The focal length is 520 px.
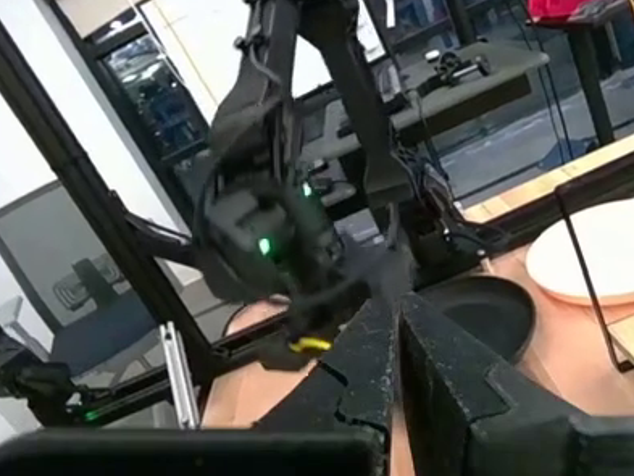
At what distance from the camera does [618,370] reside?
1.447ft

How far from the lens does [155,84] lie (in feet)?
11.286

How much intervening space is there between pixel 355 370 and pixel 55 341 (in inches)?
104.66

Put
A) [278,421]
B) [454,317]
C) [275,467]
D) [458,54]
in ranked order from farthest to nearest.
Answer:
[458,54]
[454,317]
[278,421]
[275,467]

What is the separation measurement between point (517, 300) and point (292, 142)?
0.309 meters

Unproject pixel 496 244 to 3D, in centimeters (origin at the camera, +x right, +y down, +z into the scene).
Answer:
(24.0, 0.9, 69.0)

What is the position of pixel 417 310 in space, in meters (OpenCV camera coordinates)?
(0.019, 0.013, 0.096)

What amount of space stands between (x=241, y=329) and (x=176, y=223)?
3.075 meters

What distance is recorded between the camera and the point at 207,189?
41.1 cm

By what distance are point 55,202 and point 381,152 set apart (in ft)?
6.961

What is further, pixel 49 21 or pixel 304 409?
pixel 49 21

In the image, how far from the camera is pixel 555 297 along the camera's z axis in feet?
1.832

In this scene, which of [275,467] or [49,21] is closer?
[275,467]

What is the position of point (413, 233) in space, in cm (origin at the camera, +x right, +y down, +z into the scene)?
(12.9, -0.7, 68.8)

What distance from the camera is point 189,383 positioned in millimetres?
720

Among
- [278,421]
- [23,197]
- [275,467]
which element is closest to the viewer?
[275,467]

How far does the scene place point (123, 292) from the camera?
2.561 m

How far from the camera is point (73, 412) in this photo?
0.813 metres

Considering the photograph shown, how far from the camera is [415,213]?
2.208 ft

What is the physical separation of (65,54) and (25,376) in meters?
3.140

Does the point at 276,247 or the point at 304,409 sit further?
the point at 276,247

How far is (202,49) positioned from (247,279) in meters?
3.124

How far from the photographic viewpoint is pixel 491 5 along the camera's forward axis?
130.03 inches
